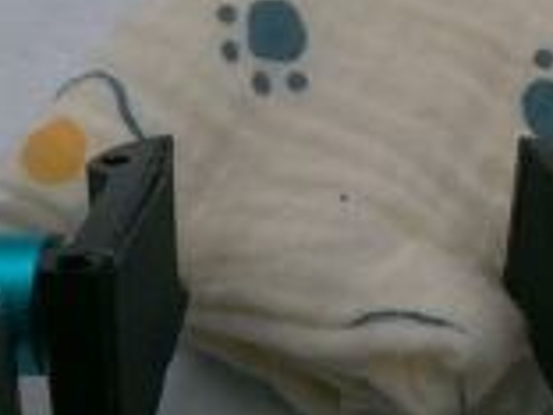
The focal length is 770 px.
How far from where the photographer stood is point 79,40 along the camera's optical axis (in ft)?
0.449

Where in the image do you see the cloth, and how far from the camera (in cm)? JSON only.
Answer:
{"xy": [370, 72], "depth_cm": 11.3}

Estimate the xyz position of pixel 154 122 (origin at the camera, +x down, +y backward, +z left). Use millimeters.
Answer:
(-12, -106, 17)

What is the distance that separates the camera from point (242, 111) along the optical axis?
4.24 inches

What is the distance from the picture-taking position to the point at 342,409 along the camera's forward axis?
0.316 ft

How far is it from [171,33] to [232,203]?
0.032 metres

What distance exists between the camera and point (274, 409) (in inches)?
4.21

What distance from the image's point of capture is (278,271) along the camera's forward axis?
94 millimetres

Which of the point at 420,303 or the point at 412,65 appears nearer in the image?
the point at 420,303

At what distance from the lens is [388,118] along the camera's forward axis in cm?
10.8

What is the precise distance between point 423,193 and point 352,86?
0.020 m

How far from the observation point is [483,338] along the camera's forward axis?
0.292 feet

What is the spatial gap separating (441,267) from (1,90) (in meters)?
0.082

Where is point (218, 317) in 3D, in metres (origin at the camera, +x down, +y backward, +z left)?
(0.013, -0.094, 0.007)

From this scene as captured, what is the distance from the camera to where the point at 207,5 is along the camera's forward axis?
120 millimetres

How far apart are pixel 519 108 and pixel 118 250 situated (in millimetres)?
67

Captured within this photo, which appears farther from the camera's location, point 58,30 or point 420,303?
point 58,30

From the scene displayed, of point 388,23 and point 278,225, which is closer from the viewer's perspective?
point 278,225
